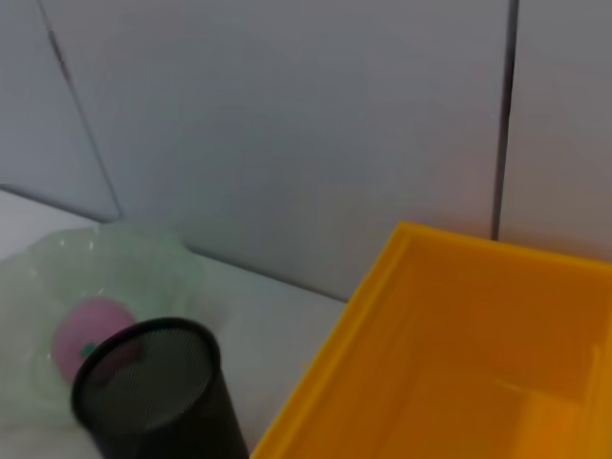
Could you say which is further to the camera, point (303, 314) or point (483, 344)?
point (303, 314)

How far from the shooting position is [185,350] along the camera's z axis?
345 mm

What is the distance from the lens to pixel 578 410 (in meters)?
0.384

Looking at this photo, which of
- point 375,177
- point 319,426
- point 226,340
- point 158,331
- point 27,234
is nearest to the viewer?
point 319,426

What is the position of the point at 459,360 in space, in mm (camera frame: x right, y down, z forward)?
(107, 94, 423)

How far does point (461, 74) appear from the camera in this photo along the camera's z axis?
329 millimetres

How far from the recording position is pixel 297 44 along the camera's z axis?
0.375 metres

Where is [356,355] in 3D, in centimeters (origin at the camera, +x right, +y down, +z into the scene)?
(2.5, 7.1, 33.1)

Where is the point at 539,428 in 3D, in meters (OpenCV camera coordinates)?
(0.147, 0.128, 0.377)

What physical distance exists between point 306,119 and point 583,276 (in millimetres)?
205

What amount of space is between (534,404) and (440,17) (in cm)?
25.7

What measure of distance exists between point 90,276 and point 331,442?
0.302 meters

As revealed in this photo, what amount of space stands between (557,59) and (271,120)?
19.9 centimetres

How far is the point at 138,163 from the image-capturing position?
548 mm

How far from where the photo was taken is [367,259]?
1.494ft

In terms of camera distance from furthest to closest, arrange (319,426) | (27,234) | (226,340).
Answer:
1. (27,234)
2. (226,340)
3. (319,426)

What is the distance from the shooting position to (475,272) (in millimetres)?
377

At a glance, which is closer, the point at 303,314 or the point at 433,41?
the point at 433,41

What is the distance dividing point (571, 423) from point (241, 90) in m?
0.318

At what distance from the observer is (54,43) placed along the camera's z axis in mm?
512

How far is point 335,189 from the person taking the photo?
43.0 centimetres

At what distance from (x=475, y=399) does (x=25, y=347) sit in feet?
1.171

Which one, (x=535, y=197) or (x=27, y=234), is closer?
(x=535, y=197)
